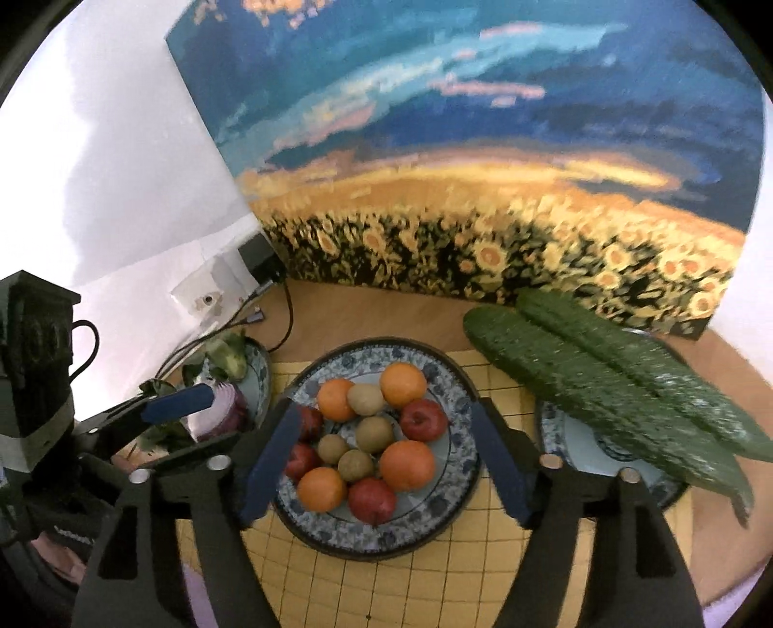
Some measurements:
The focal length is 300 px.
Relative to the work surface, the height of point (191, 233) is 14.3 cm.
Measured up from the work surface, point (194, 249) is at 12.3 cm.
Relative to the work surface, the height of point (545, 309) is 5.4 cm.
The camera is 21.2 cm above the work surface.
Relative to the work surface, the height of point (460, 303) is 0.0 cm.
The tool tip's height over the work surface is 9.6 cm.
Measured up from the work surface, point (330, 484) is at 3.2 cm.
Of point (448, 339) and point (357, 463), point (357, 463) is higher.
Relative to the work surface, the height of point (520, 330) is 5.7 cm.
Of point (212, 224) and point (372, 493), point (212, 224) is higher.
